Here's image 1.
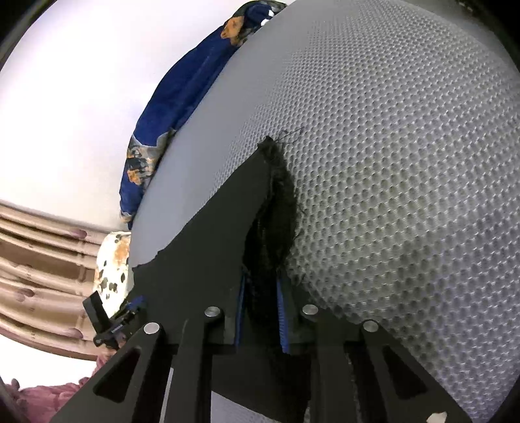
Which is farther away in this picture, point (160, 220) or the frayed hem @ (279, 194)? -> Point (160, 220).
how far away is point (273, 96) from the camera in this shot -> 16.5 centimeters.
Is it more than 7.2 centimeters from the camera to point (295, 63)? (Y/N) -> Y.
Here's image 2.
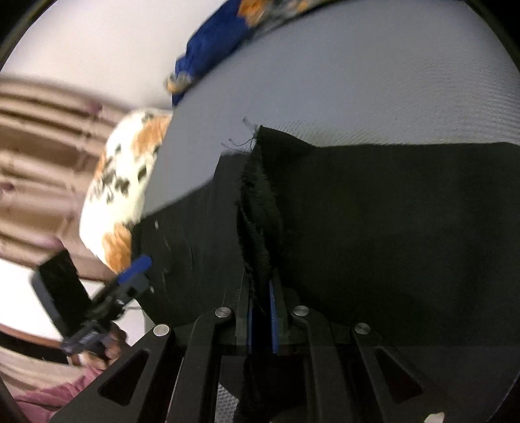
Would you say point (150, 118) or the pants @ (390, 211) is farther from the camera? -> Point (150, 118).
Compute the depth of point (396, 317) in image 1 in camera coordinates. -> 7.0 centimeters.
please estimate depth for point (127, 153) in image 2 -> 56.9 centimeters.
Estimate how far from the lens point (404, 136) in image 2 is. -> 9.9 centimeters.
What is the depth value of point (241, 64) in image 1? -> 25.3 centimeters.
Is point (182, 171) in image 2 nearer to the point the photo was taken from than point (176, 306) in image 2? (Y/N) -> N.
